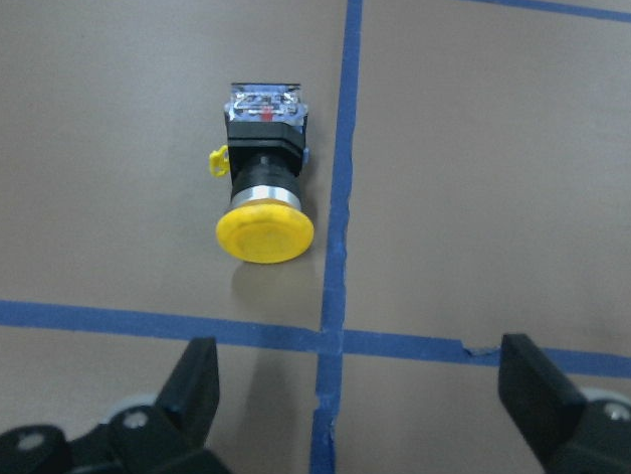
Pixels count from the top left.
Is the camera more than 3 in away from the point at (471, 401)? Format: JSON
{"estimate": true}
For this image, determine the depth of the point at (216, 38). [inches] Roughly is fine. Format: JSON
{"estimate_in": 11}
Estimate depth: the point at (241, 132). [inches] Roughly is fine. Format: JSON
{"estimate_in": 8}
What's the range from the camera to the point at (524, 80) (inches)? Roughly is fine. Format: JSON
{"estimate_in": 11}
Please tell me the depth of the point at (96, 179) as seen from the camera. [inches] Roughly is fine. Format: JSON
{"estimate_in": 9}
